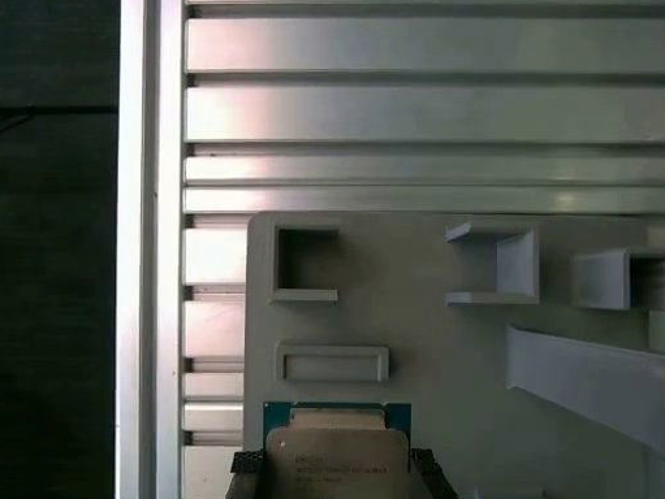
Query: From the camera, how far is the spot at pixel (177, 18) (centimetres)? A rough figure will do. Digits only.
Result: 29
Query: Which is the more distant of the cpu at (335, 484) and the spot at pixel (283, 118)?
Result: spot at pixel (283, 118)
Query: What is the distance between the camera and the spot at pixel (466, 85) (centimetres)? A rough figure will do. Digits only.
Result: 30
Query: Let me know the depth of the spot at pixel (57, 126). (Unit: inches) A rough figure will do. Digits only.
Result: 45
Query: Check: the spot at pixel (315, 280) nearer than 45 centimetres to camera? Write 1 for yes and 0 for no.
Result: 1
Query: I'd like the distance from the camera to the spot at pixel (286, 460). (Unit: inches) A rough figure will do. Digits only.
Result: 6
